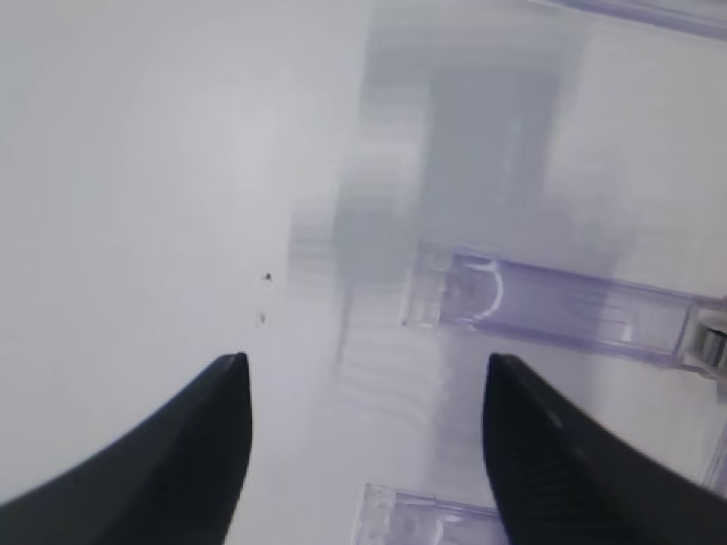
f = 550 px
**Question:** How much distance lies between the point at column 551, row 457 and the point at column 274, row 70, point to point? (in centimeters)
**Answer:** 19.1

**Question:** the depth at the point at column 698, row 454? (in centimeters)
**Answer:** 27.3

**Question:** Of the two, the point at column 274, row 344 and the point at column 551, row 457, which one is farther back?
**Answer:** point at column 274, row 344

